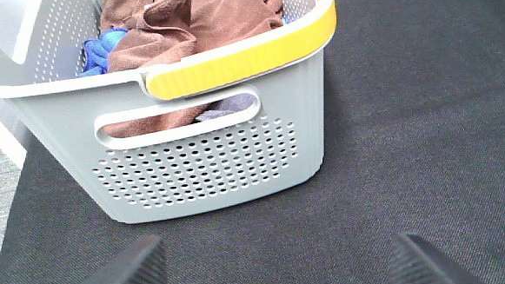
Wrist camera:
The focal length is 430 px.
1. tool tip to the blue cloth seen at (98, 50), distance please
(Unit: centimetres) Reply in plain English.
The separation between the fingertips and the blue cloth seen at (98, 50) measures 44.0 cm.
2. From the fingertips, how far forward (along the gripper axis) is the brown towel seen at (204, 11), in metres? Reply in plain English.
The forward offset of the brown towel seen at (204, 11) from the gripper's fingertips along the gripper's axis is 0.429 m.
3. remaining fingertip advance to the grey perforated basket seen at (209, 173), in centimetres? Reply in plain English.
In the gripper's forward direction, the gap from the tips to the grey perforated basket seen at (209, 173) measures 24.5 cm.
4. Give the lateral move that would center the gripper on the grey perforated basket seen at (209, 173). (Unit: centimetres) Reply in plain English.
The sideways correction needed to align the end effector with the grey perforated basket seen at (209, 173) is 5.5 cm left.
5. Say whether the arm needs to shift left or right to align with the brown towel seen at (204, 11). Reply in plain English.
The brown towel seen at (204, 11) is positioned to the gripper's left.
